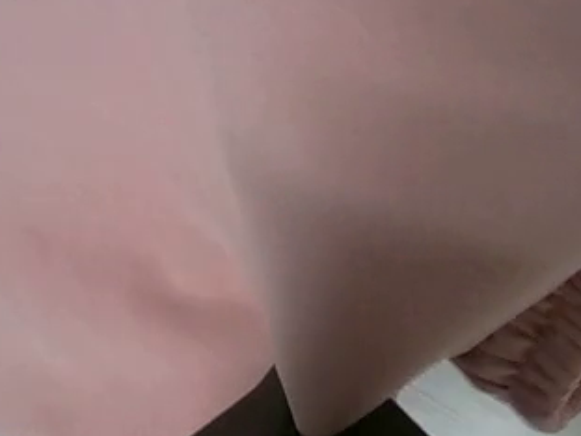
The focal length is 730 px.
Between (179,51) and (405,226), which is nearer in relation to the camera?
(405,226)

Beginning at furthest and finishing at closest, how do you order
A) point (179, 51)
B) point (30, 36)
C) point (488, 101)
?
point (30, 36) → point (179, 51) → point (488, 101)

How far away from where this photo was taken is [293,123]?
14.1cm

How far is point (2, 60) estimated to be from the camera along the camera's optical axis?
0.191m

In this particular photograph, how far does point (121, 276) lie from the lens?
0.612 ft

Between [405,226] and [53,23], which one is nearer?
[405,226]

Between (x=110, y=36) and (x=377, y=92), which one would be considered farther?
(x=110, y=36)

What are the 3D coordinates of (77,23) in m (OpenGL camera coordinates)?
(-0.049, 0.045, -0.175)

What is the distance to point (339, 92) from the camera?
5.30 inches

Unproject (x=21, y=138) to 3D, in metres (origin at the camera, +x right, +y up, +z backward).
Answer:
(-0.069, 0.020, -0.196)

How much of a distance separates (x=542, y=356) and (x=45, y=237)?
0.430 feet

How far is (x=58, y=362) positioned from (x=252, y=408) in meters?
0.127

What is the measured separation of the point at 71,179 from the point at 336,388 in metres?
0.110

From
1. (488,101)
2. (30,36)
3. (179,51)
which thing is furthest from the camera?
(30,36)

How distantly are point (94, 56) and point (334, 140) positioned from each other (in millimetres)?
70

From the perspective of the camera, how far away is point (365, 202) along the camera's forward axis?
0.132 meters

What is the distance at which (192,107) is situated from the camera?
0.532ft

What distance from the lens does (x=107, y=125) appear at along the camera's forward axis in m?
0.179

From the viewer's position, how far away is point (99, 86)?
0.581ft

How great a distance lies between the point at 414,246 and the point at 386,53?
0.034 m

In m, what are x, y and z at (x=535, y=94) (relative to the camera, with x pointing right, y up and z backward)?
(0.040, 0.020, -0.117)

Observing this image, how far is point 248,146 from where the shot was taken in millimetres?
149

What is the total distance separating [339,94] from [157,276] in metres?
0.071
